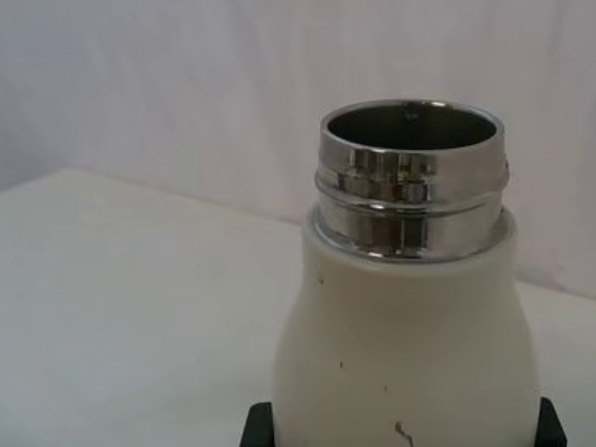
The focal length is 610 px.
[request] What's the camera depth reading for point [108, 118]?
[reply] 671 millimetres
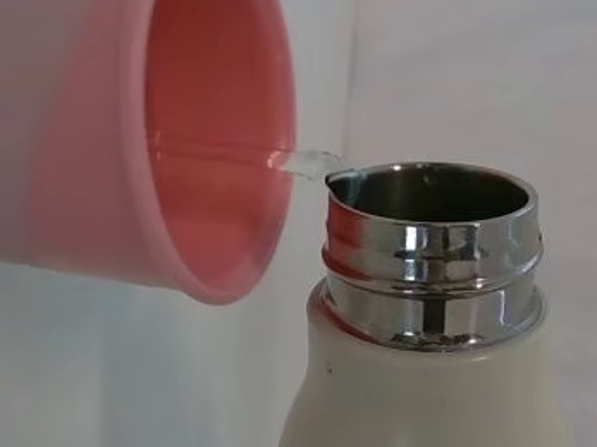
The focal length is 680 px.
[request] What's the camera depth reading for point [250, 229]?
[reply] 149 millimetres
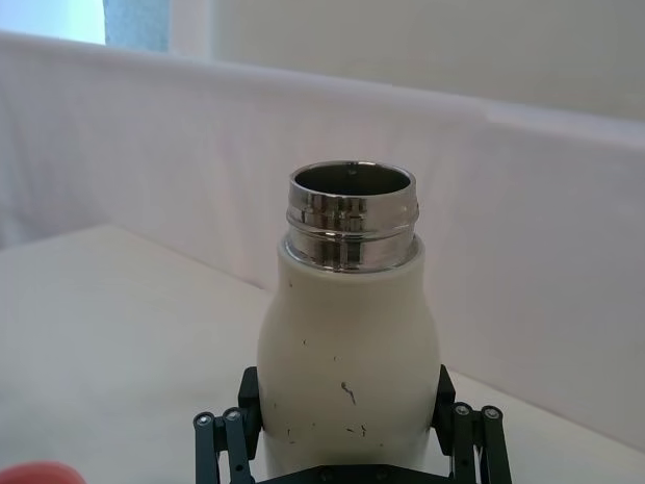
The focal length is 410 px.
[request] What's the camera depth reading for point [212, 469]?
[reply] 132 millimetres
